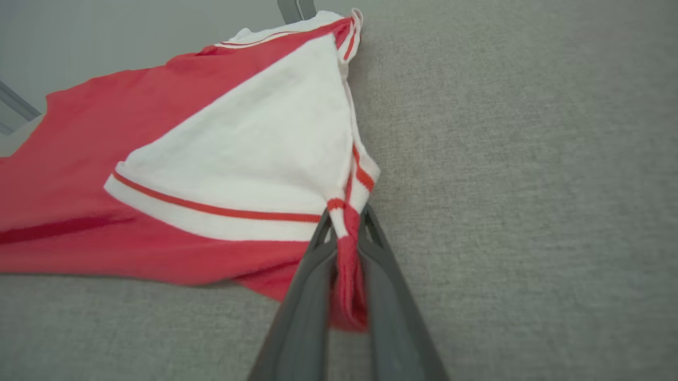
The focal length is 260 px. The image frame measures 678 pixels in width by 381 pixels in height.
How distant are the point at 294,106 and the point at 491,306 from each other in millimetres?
121

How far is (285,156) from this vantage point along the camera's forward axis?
125 millimetres

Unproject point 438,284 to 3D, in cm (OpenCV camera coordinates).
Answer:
(3.4, 3.3, 9.1)

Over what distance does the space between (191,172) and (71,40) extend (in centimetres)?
88.3

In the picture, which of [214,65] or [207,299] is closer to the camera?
[207,299]

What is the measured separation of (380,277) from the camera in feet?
0.220

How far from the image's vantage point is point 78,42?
64.8 centimetres

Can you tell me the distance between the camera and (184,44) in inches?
25.08

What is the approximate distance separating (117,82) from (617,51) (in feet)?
1.249

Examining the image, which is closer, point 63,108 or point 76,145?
point 76,145

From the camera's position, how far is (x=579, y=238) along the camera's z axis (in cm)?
8.7

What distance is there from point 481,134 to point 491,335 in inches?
3.38

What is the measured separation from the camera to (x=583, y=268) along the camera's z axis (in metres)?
0.082

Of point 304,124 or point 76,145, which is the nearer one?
point 304,124

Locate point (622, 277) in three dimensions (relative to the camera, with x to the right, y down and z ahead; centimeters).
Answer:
(8.8, 2.8, 7.8)

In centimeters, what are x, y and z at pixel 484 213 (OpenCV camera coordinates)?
(5.6, 0.9, 10.1)

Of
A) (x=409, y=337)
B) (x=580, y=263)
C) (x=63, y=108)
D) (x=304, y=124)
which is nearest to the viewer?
(x=409, y=337)

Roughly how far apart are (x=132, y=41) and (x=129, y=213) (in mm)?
754

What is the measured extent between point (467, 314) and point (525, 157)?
71mm

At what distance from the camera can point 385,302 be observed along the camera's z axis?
0.199 ft

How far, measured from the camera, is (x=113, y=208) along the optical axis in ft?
0.460

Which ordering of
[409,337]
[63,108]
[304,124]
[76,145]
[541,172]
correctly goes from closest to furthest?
[409,337], [541,172], [304,124], [76,145], [63,108]

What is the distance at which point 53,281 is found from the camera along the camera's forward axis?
0.142 metres
